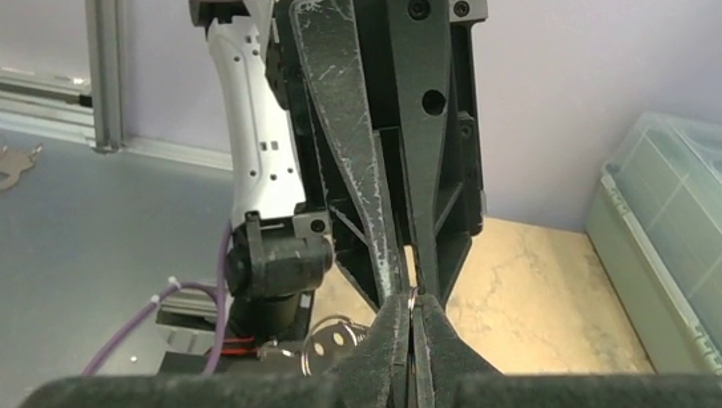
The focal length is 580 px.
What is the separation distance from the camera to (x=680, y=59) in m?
0.715

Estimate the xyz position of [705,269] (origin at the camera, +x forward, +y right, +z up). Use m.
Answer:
(0.583, 0.368, -0.070)

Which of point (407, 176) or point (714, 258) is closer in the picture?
point (407, 176)

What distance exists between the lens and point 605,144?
798 mm

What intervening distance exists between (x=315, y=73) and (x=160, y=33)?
2.054 feet

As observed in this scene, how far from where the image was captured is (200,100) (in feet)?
2.616

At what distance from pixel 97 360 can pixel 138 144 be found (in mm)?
355

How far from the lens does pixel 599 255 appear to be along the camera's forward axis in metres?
0.804

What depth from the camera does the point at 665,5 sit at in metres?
0.676

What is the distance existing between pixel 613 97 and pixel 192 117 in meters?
0.579

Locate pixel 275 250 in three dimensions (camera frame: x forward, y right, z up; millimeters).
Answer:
(492, -69, -38)

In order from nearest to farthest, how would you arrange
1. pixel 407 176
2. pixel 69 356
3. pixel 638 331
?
pixel 407 176 < pixel 69 356 < pixel 638 331

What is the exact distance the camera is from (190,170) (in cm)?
80.4

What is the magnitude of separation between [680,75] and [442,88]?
68.7cm

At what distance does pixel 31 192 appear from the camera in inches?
28.11

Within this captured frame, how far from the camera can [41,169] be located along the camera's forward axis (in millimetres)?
748

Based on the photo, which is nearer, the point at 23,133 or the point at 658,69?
the point at 658,69

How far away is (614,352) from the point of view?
67.4 cm

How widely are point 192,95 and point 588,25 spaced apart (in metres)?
0.527

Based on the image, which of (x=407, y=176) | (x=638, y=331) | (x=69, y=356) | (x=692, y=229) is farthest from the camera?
(x=638, y=331)

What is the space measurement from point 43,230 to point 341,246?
1.839 feet

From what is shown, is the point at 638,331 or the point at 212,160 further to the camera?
the point at 212,160

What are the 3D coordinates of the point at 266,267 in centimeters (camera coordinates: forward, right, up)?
(49.3, -7.7, -5.2)
